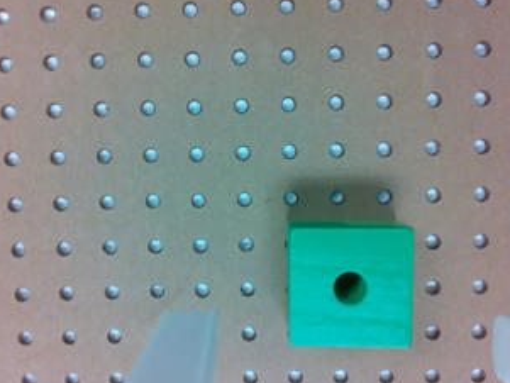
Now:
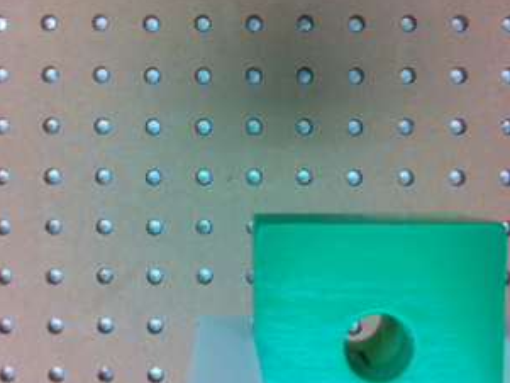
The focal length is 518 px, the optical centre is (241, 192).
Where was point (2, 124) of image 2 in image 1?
[59, 156]
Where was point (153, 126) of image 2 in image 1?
[196, 153]
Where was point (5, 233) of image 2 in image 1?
[67, 254]
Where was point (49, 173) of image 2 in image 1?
[104, 199]
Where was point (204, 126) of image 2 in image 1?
[243, 152]
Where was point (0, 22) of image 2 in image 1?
[52, 61]
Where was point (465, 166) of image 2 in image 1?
[488, 183]
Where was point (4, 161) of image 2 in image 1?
[62, 190]
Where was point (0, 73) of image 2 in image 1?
[55, 109]
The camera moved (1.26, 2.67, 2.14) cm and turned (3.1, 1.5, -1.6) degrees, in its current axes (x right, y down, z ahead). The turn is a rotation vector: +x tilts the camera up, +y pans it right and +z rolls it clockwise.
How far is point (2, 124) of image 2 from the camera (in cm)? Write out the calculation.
Same point in image 1: (59, 156)
Lens distortion: small
With the camera's turn undone = (59, 156) rotated by (-3.1, -1.5, 1.6) degrees = (45, 179)
Shift in y = 179 - 124 = 55 px
Pixels from centre = 179 - 192 = -13 px
Depth = (focal length * move down - pixels from centre * move ahead) / shift = (518 * 2.67 - (-13) * 2.14) / 55 = (1383.06 - (-27.82)) / 55 = 1410.88 / 55 = 25.7 cm
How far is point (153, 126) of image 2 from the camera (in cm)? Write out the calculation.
Same point in image 1: (196, 153)
Lens distortion: small
With the camera's turn undone = (196, 153) rotated by (-3.1, -1.5, 1.6) degrees = (183, 180)
Shift in y = 180 - 126 = 54 px
Pixels from centre = 180 - 192 = -12 px
Depth = (focal length * move down - pixels from centre * move ahead) / shift = (518 * 2.67 - (-12) * 2.14) / 54 = (1383.06 - (-25.68)) / 54 = 1408.74 / 54 = 26.1 cm
